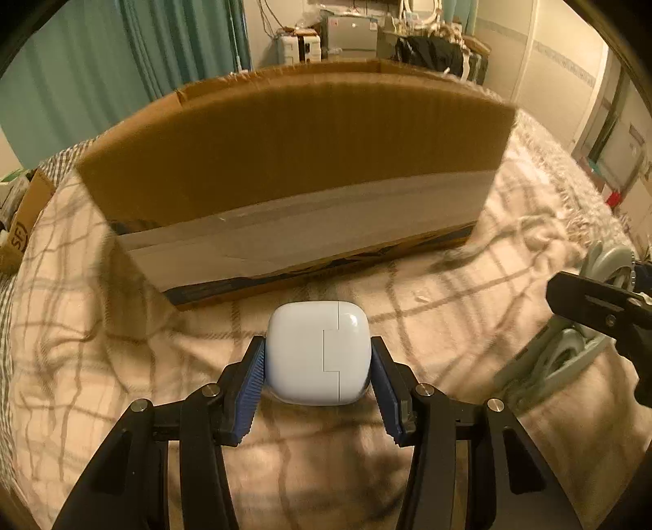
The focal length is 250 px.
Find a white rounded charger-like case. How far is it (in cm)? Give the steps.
Pixel: (319, 353)
Opposite edges: (265, 353), (371, 353)
Span in the image = 371 - 265 = 106 px
Real span ≈ 4.7 cm
Distance = focal length * real span / span in the image = 250 * 4.7 / 106 = 11.1 cm
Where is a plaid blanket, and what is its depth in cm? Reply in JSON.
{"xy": [102, 326], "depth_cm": 14.2}
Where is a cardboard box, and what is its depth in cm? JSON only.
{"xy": [285, 155], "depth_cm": 8.1}
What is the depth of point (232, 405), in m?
0.07
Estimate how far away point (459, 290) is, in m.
0.15
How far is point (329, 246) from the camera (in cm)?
12.2
